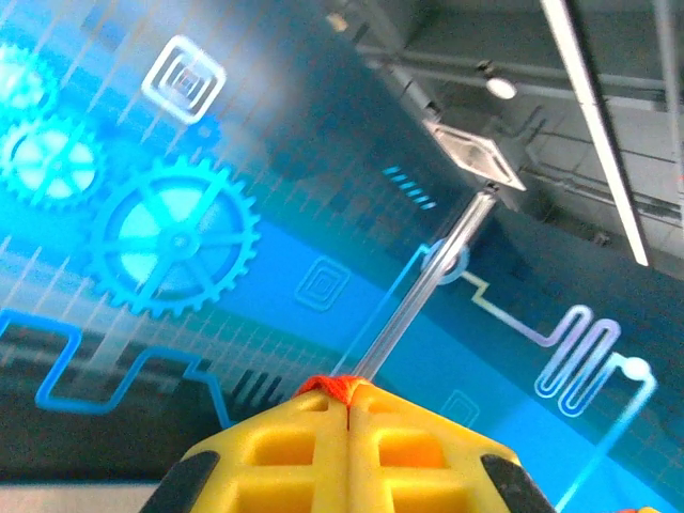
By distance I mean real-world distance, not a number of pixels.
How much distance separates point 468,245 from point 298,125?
21.85 inches

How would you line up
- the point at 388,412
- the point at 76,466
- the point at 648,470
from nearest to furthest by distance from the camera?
1. the point at 388,412
2. the point at 648,470
3. the point at 76,466

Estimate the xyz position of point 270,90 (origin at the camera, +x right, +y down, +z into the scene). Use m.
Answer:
(-0.114, -0.265, 0.664)

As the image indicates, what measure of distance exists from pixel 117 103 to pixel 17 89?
0.106 meters

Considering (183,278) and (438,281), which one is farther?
(438,281)

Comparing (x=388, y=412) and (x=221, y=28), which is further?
(x=221, y=28)

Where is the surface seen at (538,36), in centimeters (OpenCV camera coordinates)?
(136.3, -152.2, 286.1)

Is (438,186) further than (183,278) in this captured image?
Yes

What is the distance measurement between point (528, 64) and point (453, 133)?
116.8cm

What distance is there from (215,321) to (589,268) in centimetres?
75.6

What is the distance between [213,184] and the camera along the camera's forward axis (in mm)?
679

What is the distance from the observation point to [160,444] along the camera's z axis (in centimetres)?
84.3

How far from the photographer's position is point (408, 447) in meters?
0.071

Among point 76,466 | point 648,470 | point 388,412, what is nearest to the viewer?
point 388,412

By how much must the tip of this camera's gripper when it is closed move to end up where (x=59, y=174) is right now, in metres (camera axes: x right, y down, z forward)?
(-0.382, -0.144, 0.461)

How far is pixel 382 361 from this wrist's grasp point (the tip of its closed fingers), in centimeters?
102.6

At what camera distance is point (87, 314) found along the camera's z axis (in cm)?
65.4

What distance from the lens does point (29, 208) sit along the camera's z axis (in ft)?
1.810

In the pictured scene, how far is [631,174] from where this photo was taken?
10.945ft

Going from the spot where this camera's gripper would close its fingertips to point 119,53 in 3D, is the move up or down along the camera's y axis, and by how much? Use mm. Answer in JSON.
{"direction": "up", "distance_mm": 296}

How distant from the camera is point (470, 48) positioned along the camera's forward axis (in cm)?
324.1

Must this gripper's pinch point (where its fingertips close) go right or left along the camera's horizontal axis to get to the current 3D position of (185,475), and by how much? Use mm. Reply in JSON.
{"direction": "left", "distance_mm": 23}

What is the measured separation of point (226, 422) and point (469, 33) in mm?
3448

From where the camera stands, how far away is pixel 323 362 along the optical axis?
3.342 feet

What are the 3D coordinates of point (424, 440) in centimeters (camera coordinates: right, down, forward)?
(1.4, 3.1, 7.0)

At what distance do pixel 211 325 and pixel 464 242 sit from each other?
0.640m

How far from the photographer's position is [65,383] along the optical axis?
2.230 ft
